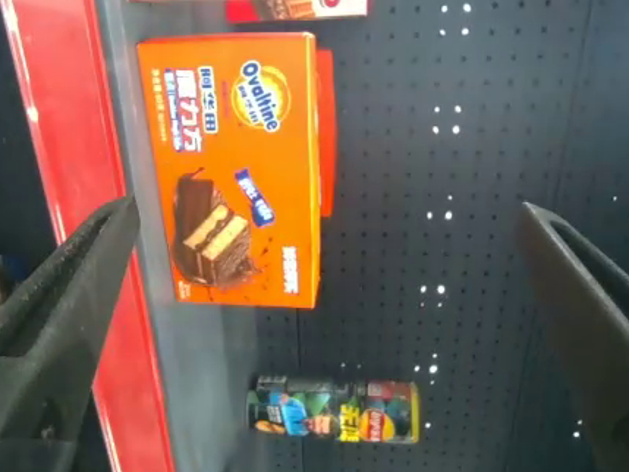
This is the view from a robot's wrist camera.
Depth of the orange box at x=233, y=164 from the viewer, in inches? 11.1 in.
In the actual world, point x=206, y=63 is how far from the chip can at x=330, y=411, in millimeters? 433 mm.
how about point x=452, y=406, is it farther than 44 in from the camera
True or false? False.
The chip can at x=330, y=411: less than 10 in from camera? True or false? False.
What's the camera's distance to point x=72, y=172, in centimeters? 23.8 cm.
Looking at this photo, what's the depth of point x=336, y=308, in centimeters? 61.8 cm.
